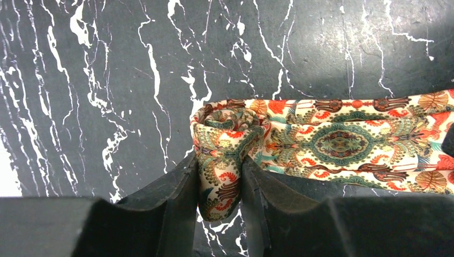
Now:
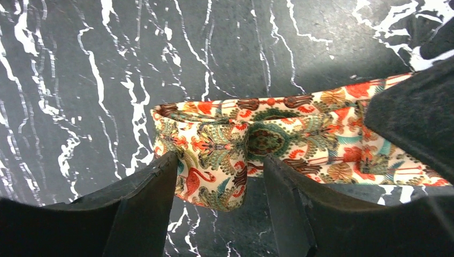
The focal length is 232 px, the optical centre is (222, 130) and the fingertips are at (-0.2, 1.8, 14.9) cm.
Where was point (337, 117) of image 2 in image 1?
[434, 122]
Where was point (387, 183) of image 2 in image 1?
out of view
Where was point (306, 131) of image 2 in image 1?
[394, 135]
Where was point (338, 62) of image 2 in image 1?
[438, 64]
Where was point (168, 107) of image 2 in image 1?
[236, 103]
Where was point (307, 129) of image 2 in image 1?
[396, 132]
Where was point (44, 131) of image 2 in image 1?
[89, 124]
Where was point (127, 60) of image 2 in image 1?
[190, 55]
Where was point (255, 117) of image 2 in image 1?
[334, 119]
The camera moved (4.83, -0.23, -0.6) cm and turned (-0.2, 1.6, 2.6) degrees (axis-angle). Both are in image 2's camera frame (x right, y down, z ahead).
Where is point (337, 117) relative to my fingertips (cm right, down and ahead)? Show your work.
Same point in image 1: (434, 122)
Lens distortion: small
Without the rotation = (434, 122) rotated by (0.2, -1.6, -2.6) degrees = (422, 112)
Disparity in x = 422 - 337 = 85 px
Pixels from centre = 422 - 222 = 200 px
Depth = (focal length * move right - pixels from centre * move ahead) / disparity = (232 * 4.83 - 200 * (-0.6)) / 85 = (1120.56 - (-120)) / 85 = 1240.56 / 85 = 14.6 cm
Right of the camera = (x - centre x) * depth / focal length = (337 - 222) * 14.6 / 232 = 7.2 cm
Down from the camera = (y - centre y) * depth / focal length = (117 - 130) * 14.6 / 232 = -0.8 cm
Offset = (right, down, depth) - fingertips = (7.2, -0.8, 14.6) - (-0.2, 1.8, 14.9) = (7.4, -2.6, -0.3) cm
Between the fingers? no
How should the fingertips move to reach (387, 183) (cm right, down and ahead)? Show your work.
Same point in image 1: out of view, so can't triangulate
Depth ≈ 13.8 cm
Right of the camera ≈ 10.0 cm
Down from the camera ≈ 3.2 cm
Offset = (right, down, depth) - fingertips = (10.0, 3.2, 13.8) - (-0.2, 1.8, 14.9) = (10.2, 1.4, -1.1) cm
Between the fingers? no
